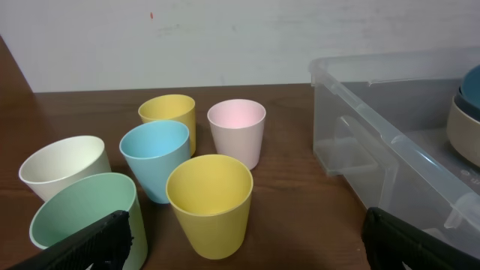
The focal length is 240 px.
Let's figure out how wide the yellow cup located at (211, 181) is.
~6.8 cm.
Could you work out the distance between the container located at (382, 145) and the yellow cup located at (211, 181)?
~16.0 cm.
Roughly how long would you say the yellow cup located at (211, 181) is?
~9.7 cm.
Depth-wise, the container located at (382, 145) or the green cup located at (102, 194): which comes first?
The container.
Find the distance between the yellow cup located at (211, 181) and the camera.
~25.2 cm.
